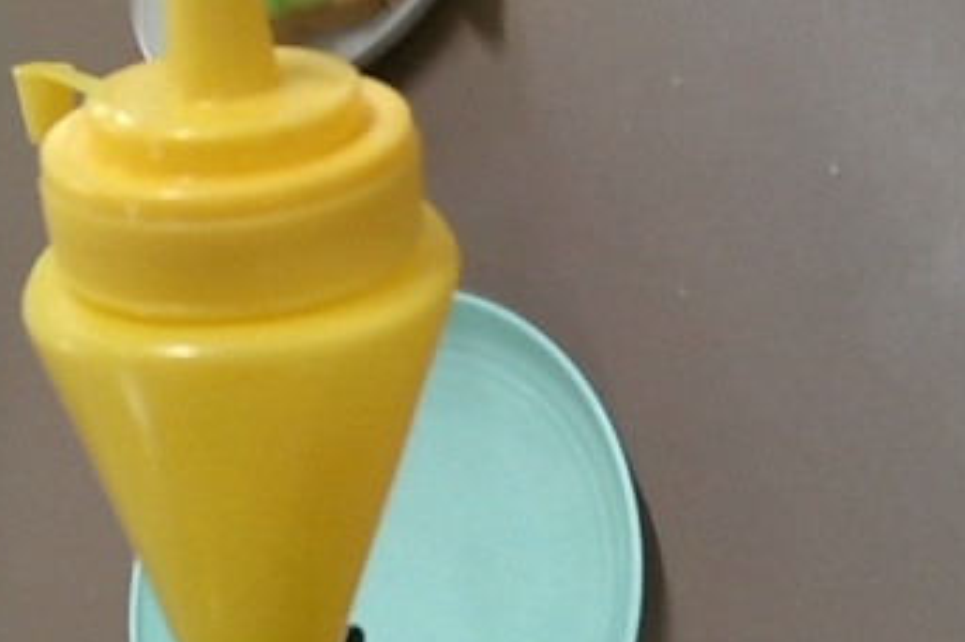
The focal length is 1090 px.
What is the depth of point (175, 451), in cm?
10.8
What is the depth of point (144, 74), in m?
0.11
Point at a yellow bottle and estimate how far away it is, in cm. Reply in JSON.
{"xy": [240, 288], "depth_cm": 10.6}
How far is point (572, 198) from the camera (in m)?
0.40
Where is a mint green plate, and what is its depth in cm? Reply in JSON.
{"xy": [502, 584], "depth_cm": 35.1}
